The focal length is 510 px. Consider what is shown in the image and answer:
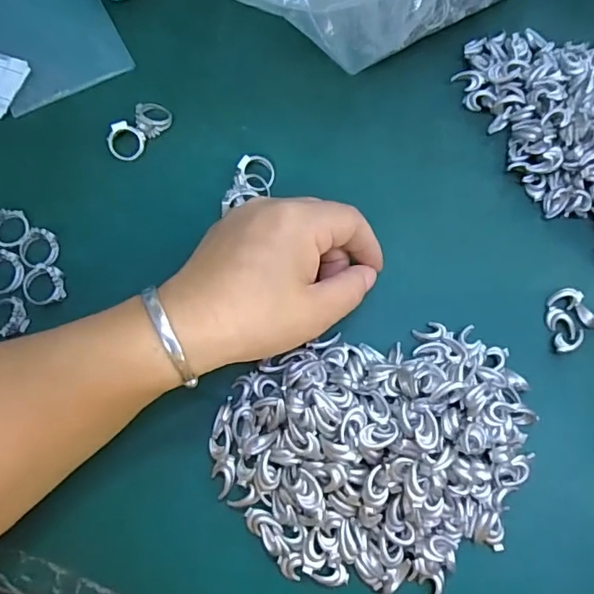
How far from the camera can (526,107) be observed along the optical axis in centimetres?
30.8

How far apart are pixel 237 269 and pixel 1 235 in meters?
0.156

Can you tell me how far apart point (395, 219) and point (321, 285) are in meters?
0.087

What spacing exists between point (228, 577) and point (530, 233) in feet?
0.822

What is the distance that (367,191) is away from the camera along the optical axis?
1.011ft

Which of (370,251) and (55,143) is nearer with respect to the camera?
(370,251)

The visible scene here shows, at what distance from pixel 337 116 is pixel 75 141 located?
161mm

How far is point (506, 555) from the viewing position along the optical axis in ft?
0.823

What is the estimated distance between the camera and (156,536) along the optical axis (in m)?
0.259

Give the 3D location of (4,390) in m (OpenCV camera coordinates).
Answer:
(-0.118, 0.038, 0.208)

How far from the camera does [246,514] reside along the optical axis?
0.839 feet

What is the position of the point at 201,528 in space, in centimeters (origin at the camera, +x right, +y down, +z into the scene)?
(-4.8, 11.7, 25.9)

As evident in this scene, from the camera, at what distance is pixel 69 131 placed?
309 millimetres

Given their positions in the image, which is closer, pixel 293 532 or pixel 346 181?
pixel 293 532

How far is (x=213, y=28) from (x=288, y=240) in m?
0.186

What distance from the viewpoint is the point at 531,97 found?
0.307 metres

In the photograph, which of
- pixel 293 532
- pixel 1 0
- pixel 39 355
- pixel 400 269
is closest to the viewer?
pixel 39 355

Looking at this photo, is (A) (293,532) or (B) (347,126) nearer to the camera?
(A) (293,532)

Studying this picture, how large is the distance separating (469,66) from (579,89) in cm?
6.7

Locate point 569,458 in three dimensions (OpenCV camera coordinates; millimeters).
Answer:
(145, 86, 266)

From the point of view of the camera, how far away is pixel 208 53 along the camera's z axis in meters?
0.325

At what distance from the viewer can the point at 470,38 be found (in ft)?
1.076

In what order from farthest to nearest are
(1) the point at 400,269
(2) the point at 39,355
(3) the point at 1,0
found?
(3) the point at 1,0
(1) the point at 400,269
(2) the point at 39,355
